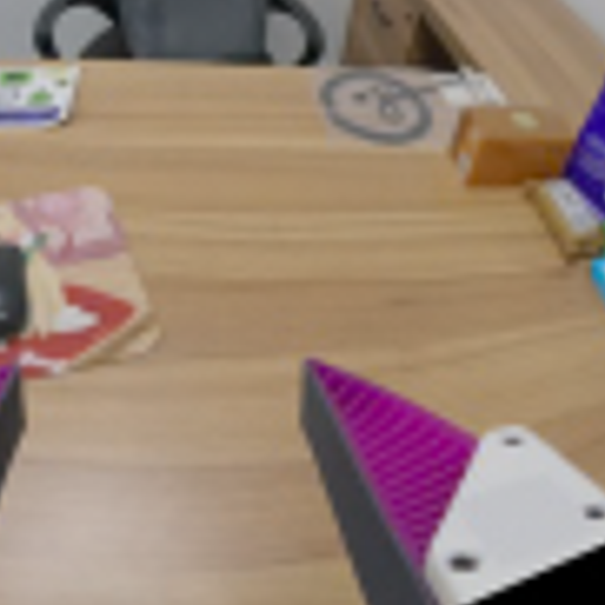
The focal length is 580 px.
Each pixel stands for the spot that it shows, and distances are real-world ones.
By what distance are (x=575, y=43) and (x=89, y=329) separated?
43.56 inches

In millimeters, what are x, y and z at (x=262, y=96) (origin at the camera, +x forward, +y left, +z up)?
(733, 48, 270)

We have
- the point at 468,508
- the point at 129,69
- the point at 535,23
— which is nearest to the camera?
the point at 468,508

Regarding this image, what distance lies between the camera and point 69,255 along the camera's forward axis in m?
0.52

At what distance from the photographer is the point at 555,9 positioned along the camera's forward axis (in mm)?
1158

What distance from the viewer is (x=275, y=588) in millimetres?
385

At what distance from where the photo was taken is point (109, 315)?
1.602 ft

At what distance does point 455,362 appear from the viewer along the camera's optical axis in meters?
0.53

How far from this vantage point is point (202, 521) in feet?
1.33

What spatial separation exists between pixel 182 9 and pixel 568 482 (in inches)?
50.38

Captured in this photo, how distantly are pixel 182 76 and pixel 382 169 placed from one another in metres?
0.30

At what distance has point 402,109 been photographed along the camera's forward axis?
2.508ft

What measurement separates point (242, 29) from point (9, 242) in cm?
90.8

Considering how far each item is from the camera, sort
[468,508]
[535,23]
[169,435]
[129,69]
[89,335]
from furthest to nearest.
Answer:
1. [535,23]
2. [129,69]
3. [89,335]
4. [169,435]
5. [468,508]

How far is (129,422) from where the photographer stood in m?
0.44

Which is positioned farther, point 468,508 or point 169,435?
point 169,435

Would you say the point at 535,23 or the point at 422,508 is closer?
the point at 422,508

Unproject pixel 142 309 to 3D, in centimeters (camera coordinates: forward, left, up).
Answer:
(49.9, 13.8, -0.8)

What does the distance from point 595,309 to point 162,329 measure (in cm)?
46.8

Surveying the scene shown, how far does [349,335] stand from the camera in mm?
530

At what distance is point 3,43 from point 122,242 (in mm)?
1651

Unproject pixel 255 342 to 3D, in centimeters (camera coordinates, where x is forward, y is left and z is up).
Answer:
(50.9, 3.9, -3.5)

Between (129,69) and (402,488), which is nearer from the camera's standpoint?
(402,488)
